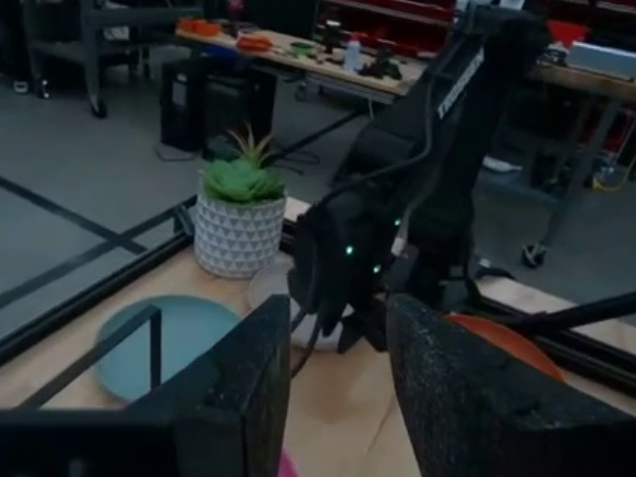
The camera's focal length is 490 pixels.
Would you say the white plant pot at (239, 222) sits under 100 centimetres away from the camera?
yes
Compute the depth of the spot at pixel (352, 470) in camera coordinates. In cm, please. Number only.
49.9
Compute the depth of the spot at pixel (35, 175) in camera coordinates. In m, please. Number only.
2.777
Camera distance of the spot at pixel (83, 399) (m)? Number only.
0.511
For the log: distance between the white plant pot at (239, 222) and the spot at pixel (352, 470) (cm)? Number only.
35.4
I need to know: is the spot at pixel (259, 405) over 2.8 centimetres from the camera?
yes
